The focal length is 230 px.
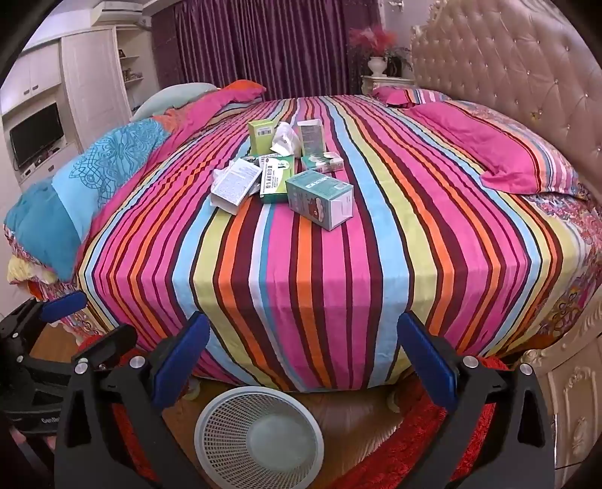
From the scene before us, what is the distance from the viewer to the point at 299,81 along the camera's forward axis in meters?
2.262

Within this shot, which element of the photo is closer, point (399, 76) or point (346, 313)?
point (346, 313)

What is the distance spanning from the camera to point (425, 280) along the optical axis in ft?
0.785

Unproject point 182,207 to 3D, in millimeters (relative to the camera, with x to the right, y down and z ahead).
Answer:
(-231, -77, 386)

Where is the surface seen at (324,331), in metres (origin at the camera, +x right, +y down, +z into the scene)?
(0.025, 0.106, 0.281)

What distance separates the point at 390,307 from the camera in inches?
9.92

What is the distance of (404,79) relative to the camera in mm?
1359

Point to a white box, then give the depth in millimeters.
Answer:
(235,181), 330 millimeters

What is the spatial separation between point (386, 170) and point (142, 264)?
46.2 centimetres

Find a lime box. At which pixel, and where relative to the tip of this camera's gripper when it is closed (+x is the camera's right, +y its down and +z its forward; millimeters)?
(262, 134), offset (-97, -290, 332)

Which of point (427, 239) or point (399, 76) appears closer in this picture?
point (427, 239)

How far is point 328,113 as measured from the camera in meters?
0.836

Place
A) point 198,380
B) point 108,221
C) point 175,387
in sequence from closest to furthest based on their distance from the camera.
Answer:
point 175,387, point 108,221, point 198,380

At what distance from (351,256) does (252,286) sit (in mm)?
120

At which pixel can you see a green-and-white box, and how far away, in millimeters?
(277, 177), 348 millimeters

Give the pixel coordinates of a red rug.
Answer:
[395,451]

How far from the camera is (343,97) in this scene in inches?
49.83

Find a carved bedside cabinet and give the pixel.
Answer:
[572, 395]

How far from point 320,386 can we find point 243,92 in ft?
4.688

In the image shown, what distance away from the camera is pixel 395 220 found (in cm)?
29.2

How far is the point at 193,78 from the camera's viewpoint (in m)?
2.128

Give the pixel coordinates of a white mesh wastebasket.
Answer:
(260, 438)

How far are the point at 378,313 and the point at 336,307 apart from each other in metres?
0.053
